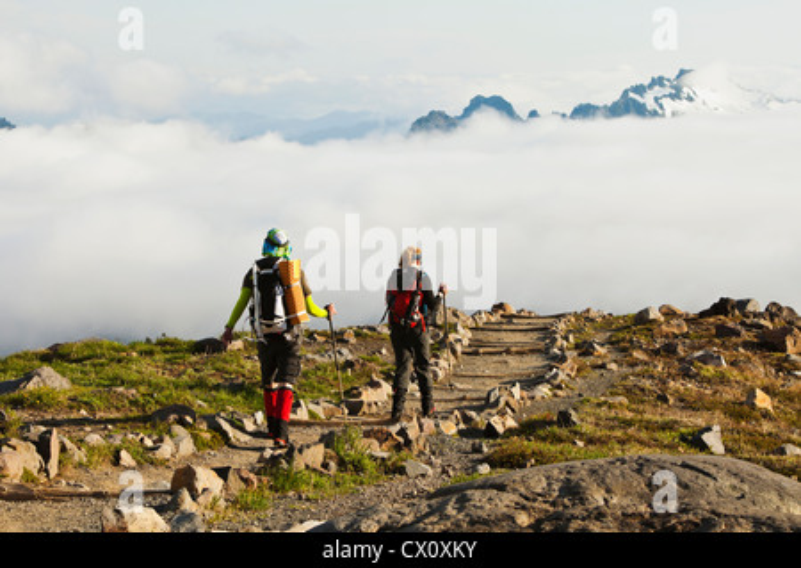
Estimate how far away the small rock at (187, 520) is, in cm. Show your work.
Edge pixels: (169, 524), (205, 524)
Real size ≈ 33.8 cm
Size in pixels = 205 − 169 = 36 px
Focal length ≈ 760 px
Distance from the camera = focal length × real size ÷ size in pixels = 760 × 33.8 ÷ 36 = 713.6 cm
